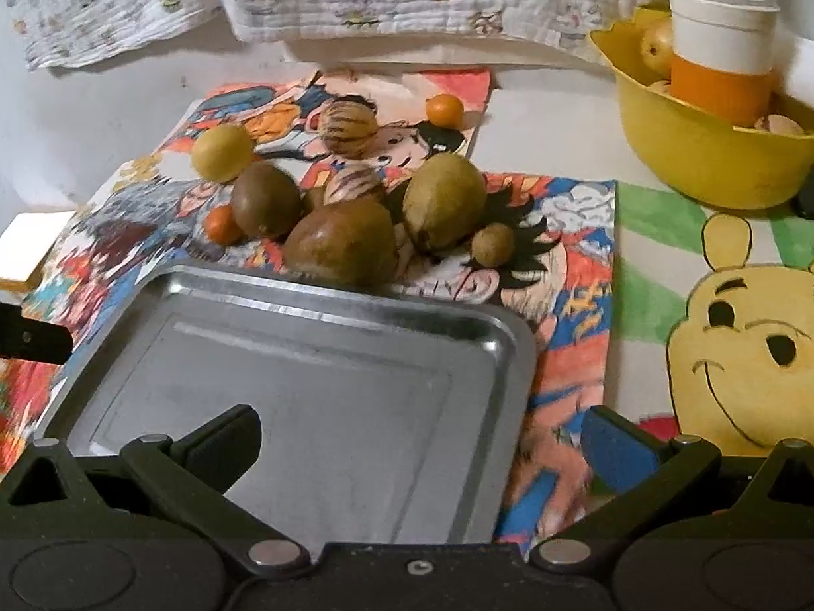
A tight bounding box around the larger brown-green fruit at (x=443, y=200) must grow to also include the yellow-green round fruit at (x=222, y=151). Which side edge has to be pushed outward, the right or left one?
left
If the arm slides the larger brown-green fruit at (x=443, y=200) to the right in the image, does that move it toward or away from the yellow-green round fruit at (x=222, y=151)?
away from
